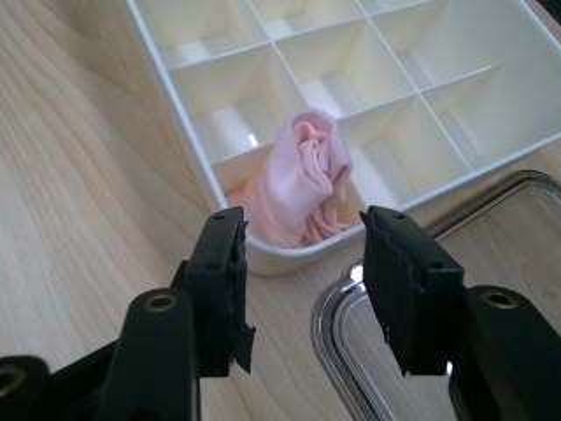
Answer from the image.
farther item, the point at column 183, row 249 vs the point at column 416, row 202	the point at column 183, row 249
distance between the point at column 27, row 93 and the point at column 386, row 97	22 cm
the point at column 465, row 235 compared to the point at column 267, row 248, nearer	the point at column 267, row 248
